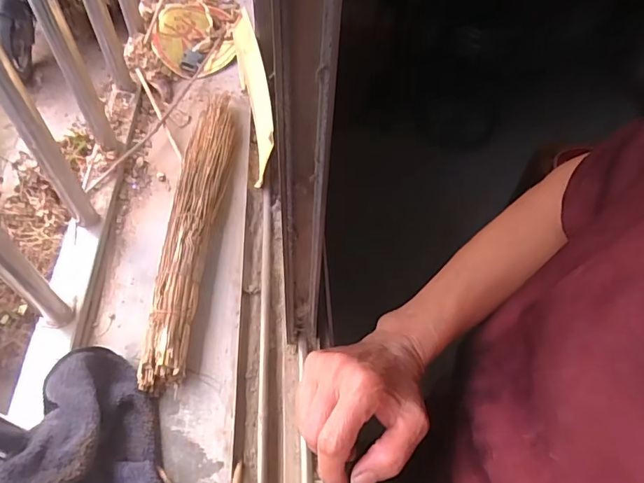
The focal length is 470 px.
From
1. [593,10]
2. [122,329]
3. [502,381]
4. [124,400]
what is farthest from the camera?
[593,10]

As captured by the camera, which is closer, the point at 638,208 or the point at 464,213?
the point at 638,208

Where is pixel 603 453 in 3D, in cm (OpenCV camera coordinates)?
(13.3, 10.1, 22.3)

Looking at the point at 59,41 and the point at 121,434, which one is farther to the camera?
the point at 59,41

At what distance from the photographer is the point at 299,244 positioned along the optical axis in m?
0.297

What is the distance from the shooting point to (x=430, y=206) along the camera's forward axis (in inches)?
84.16

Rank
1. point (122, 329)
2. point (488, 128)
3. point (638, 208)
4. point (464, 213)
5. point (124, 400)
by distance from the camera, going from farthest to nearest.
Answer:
point (464, 213) → point (488, 128) → point (122, 329) → point (124, 400) → point (638, 208)

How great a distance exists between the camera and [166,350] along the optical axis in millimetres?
390

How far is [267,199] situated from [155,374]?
19.6 centimetres

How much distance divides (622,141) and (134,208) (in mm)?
463

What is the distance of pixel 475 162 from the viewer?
1.973m

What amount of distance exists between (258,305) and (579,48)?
5.340 ft

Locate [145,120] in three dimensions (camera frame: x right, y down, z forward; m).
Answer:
(-0.222, -0.152, 0.592)

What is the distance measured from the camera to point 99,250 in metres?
0.482

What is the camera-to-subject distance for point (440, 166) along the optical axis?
1.958 metres

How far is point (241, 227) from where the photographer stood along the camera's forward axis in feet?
1.662

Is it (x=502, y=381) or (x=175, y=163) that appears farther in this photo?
(x=175, y=163)

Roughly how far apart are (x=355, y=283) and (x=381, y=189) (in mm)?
467

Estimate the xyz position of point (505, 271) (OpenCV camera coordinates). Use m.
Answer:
(0.147, 0.024, 0.378)

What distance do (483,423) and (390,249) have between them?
6.112ft

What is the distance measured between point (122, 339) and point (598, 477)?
1.242 ft

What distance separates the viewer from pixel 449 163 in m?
1.965

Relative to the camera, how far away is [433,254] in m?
2.272
